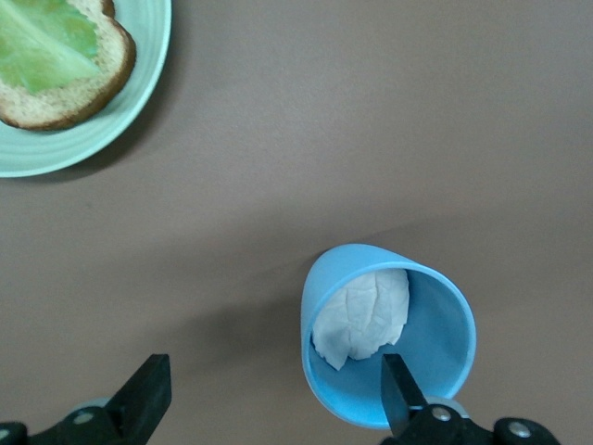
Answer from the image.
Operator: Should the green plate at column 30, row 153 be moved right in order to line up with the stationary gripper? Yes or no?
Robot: yes
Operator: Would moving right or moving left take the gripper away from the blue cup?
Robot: left
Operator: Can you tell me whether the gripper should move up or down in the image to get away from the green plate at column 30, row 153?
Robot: down
